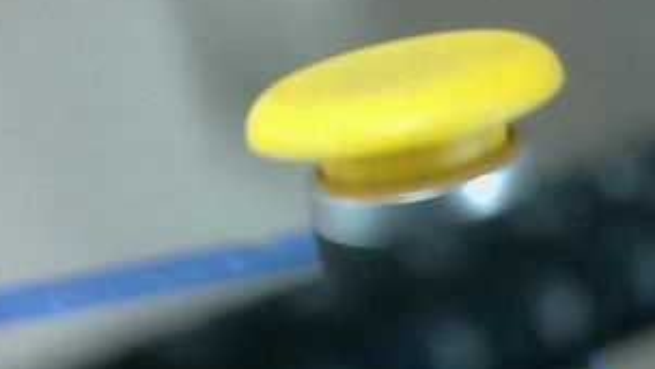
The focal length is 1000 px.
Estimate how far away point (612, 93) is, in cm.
23.9
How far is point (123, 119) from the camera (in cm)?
23.8
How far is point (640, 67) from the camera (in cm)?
23.8
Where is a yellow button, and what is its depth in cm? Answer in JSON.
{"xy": [410, 113], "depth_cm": 14.6}
